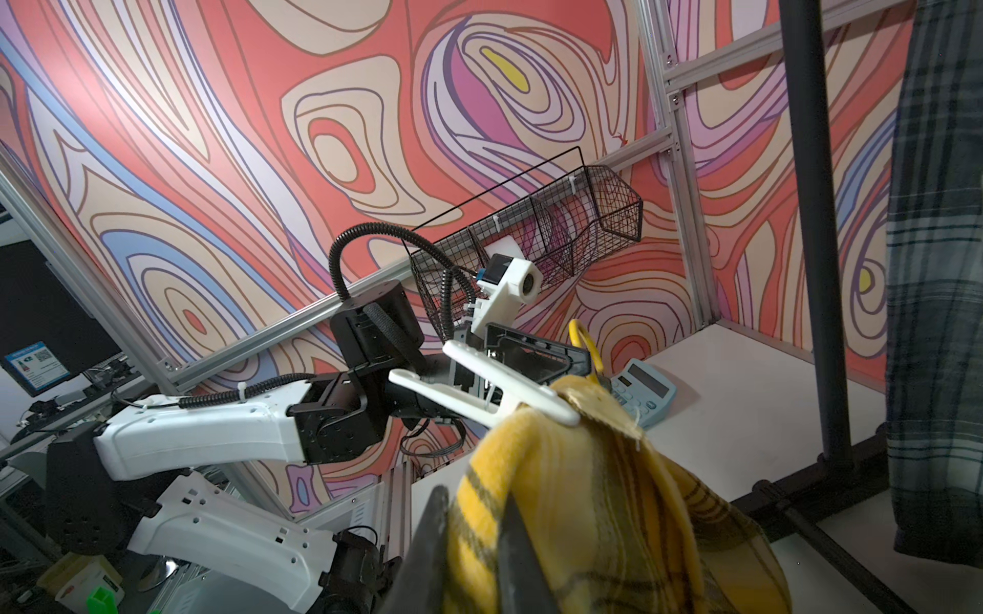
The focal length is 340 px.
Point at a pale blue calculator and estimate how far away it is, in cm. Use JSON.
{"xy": [643, 389], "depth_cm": 61.3}
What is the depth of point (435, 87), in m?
0.578
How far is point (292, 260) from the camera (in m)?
0.612
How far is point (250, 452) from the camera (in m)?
0.321
